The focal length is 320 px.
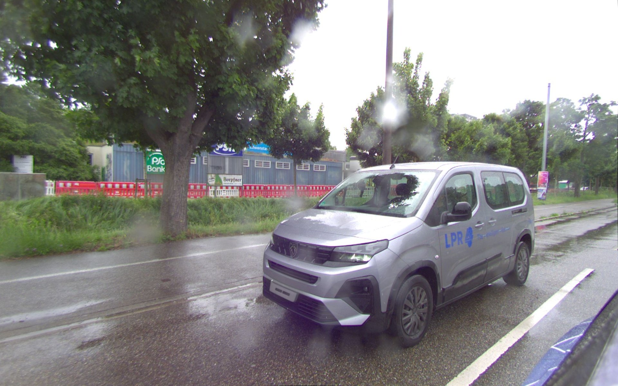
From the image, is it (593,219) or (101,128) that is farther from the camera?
(593,219)

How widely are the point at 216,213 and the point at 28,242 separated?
8.96 m

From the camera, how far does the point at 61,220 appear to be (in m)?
11.2

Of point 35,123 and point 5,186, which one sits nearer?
point 5,186

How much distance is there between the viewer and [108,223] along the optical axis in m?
12.0

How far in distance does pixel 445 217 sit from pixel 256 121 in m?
7.23

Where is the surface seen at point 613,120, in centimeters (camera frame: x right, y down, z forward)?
(3411, -730, 3538)

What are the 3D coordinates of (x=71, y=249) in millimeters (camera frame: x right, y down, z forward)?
(-4659, 1161, 6391)

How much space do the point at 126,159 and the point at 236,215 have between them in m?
18.0

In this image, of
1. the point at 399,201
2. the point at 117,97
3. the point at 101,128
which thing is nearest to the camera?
the point at 399,201

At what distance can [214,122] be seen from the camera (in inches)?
330

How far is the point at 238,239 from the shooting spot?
25.8ft

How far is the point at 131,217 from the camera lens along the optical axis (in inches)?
498

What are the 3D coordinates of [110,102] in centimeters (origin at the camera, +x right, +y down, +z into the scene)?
(-387, -167, 637)

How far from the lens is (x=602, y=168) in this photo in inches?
1812

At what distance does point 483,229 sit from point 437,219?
1030mm

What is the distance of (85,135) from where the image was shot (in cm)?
768

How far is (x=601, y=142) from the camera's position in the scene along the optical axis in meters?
38.1

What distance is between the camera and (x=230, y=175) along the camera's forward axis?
17.6m

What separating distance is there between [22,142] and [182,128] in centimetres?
2561

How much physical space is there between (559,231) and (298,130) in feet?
43.9

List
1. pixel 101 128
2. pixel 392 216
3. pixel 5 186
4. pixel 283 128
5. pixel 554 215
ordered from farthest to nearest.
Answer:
1. pixel 283 128
2. pixel 554 215
3. pixel 5 186
4. pixel 101 128
5. pixel 392 216

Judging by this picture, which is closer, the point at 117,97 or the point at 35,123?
the point at 117,97
